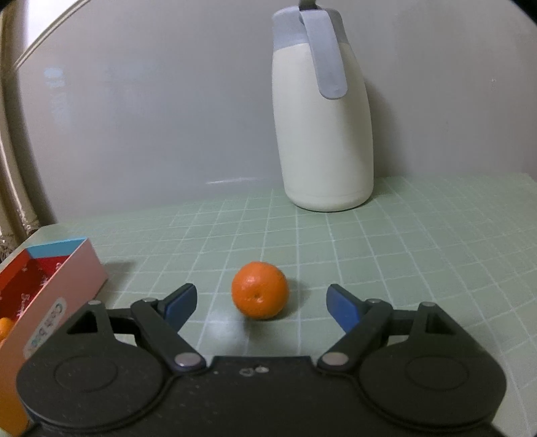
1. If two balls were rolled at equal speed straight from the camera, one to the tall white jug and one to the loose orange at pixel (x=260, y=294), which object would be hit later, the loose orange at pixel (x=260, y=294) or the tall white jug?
The tall white jug.
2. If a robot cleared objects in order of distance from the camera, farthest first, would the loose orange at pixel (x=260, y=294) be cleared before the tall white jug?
No.
